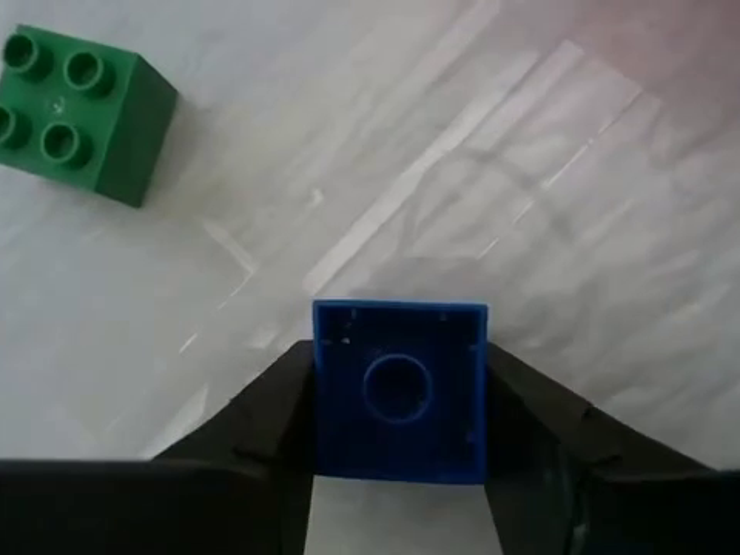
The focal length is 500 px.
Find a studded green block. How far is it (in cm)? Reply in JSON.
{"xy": [77, 114], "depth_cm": 10.3}
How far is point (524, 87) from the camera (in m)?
0.111
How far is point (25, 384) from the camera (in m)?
0.125
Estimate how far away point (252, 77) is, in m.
0.120
